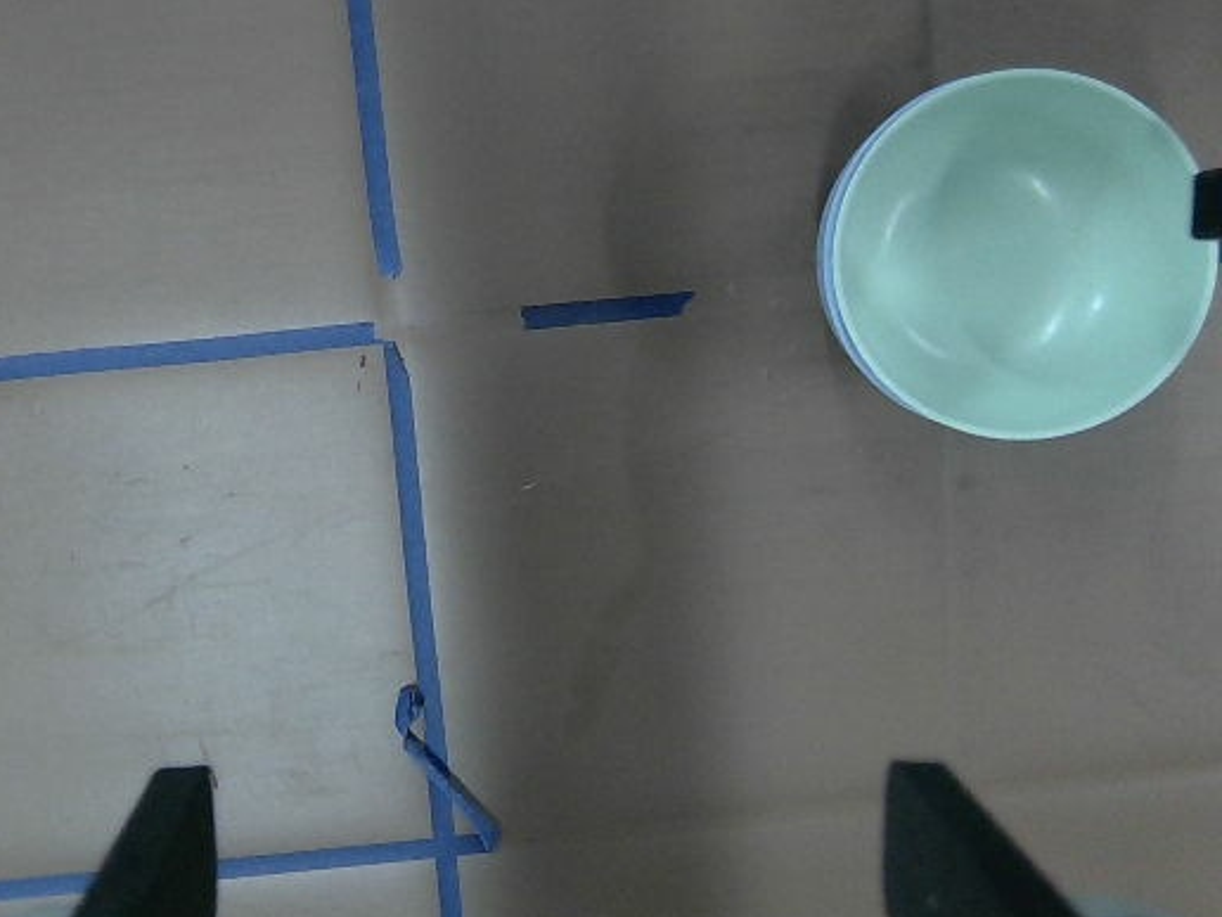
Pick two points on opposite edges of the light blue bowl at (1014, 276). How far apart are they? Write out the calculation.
Actual span ≈ 13.8 cm
Edge pixels: (971, 79), (1059, 433)
Apparent span = sqrt((1059 - 971)^2 + (433 - 79)^2) = 365 px
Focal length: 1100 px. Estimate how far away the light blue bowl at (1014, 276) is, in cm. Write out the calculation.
Depth = focal length * actual span / apparent span = 1100 * 13.8 / 365 = 41.6 cm
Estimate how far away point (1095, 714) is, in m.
0.499
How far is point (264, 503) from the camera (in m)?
0.480
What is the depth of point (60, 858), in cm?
50.1
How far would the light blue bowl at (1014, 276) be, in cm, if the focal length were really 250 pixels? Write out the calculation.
Depth = focal length * actual span / apparent span = 250 * 13.8 / 365 = 9.5 cm
